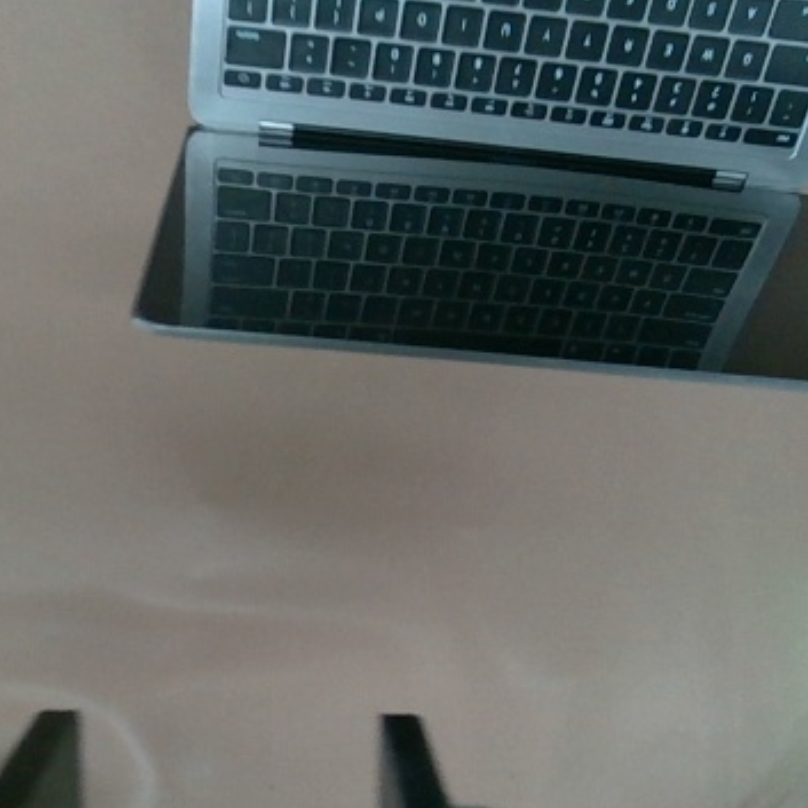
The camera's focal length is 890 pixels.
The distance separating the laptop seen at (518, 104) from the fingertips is 0.341 metres.
